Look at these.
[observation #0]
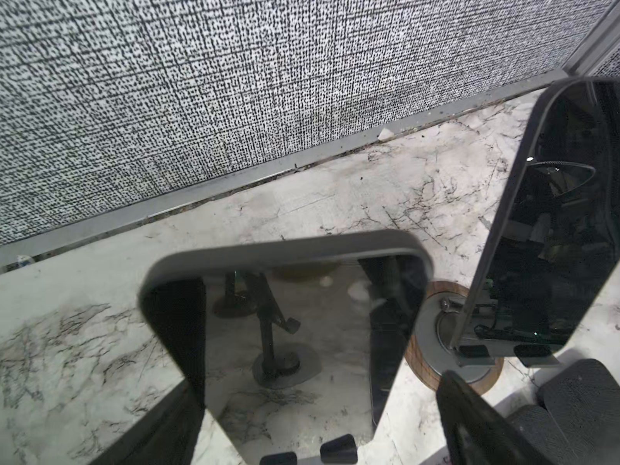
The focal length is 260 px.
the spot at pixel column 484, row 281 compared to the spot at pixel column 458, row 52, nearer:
spot at pixel column 484, row 281
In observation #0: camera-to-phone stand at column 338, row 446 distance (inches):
5.4
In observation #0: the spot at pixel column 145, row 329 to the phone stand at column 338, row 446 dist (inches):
7.3
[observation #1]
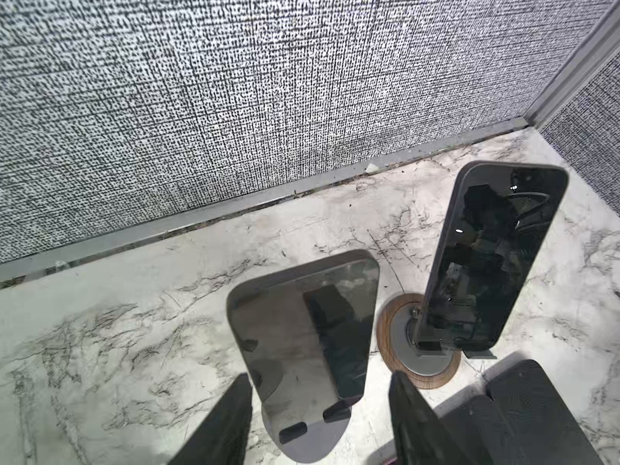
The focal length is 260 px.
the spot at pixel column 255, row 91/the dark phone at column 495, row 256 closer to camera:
dark phone at column 495, row 256
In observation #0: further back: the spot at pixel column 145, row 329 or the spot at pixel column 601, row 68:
spot at pixel column 601, row 68
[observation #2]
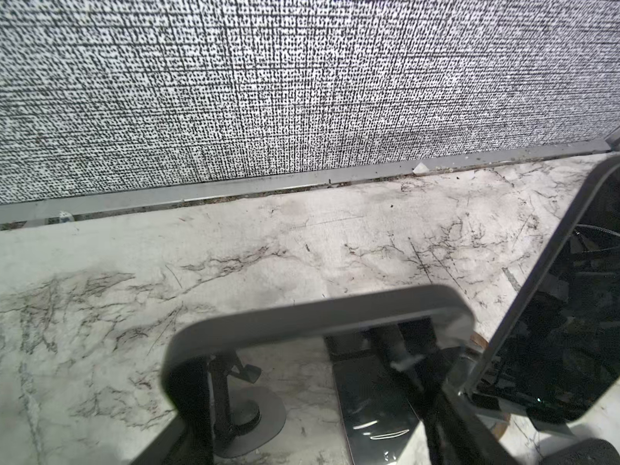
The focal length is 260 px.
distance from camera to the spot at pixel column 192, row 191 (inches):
12.3
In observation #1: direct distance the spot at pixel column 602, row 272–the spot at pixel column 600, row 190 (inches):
8.2
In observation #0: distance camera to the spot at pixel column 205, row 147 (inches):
11.2
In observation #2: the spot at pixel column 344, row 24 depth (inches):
8.7
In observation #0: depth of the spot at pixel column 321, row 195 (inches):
11.4
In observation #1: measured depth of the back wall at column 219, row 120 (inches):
11.3
